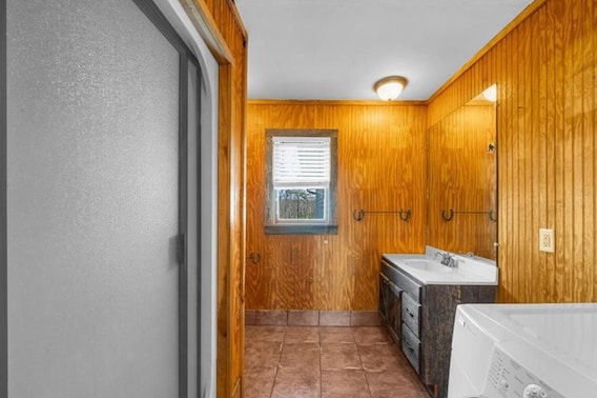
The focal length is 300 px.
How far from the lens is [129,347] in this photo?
106 centimetres

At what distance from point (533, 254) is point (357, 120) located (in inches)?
82.0

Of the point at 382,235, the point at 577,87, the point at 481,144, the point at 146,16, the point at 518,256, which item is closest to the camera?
the point at 146,16

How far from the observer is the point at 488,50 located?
2194 millimetres

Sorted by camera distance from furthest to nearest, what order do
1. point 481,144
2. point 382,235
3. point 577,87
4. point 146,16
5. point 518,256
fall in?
1. point 382,235
2. point 481,144
3. point 518,256
4. point 577,87
5. point 146,16

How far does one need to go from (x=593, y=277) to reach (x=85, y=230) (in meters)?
2.04

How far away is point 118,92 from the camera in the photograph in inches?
40.0

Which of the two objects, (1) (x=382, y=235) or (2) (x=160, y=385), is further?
(1) (x=382, y=235)

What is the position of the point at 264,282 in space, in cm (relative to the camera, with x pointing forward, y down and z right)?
(324, 89, -35)

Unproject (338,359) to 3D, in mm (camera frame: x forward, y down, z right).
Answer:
(2475, 1326, 340)

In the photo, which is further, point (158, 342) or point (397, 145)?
point (397, 145)

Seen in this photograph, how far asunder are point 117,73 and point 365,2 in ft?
4.79

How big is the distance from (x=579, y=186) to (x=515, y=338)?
3.61 feet

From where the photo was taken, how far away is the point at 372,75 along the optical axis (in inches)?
105

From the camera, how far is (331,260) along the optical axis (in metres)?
3.24

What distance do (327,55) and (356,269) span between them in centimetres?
209

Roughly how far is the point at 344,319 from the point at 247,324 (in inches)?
40.2

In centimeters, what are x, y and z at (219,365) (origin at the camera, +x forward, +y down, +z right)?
(167, 92, -43)

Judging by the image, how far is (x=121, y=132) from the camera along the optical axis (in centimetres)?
103

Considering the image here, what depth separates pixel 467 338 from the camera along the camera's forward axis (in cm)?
94

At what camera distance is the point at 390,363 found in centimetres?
240

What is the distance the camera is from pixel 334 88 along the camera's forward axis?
9.82 feet

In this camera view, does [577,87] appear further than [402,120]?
No
